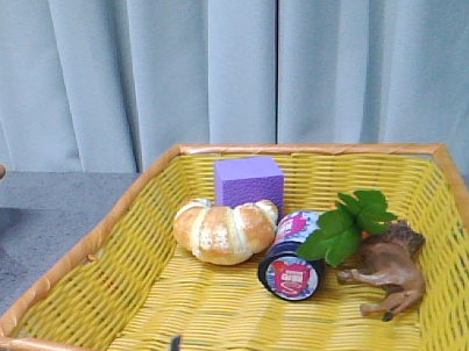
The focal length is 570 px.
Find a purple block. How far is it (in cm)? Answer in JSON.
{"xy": [253, 179], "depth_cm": 53.0}
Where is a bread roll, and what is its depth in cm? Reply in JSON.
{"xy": [221, 235], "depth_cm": 49.7}
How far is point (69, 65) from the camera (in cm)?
76.0
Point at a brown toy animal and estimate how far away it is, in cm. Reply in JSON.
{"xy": [386, 252], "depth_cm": 45.7}
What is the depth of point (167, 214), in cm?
57.6
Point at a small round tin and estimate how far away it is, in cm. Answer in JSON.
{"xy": [289, 276], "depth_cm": 45.2}
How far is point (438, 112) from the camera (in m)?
0.677
